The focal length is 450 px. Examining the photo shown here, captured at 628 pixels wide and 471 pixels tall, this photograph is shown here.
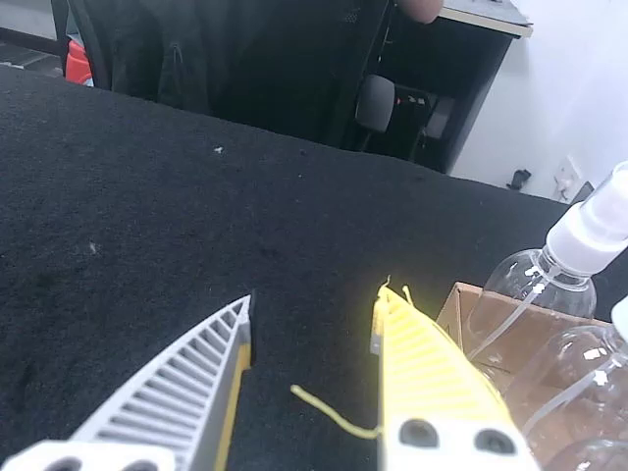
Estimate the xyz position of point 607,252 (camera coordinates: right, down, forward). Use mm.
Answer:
(103, 8, 151)

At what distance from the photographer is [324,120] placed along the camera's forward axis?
0.729 m

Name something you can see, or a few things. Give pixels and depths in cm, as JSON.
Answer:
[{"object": "box", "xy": [461, 295], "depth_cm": 21.9}]

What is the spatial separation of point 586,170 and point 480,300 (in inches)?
63.46

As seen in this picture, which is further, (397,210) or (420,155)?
(420,155)

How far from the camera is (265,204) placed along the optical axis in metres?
0.436

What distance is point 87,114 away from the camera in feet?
1.660

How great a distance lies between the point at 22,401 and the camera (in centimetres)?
24.6

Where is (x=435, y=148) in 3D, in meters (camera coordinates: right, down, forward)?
(0.553, -0.336, 1.864)

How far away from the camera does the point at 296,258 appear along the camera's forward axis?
15.12 inches

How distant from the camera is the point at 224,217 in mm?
410

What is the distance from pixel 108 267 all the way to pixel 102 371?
9.2 cm

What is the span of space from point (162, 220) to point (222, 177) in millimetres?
92

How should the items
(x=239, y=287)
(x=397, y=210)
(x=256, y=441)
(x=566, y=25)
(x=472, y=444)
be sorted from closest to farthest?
(x=472, y=444)
(x=256, y=441)
(x=239, y=287)
(x=397, y=210)
(x=566, y=25)

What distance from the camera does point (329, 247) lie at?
403mm

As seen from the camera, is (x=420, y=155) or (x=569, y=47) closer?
(x=569, y=47)

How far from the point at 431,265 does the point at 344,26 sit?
39.8 cm

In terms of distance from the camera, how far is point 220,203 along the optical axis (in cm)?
42.5
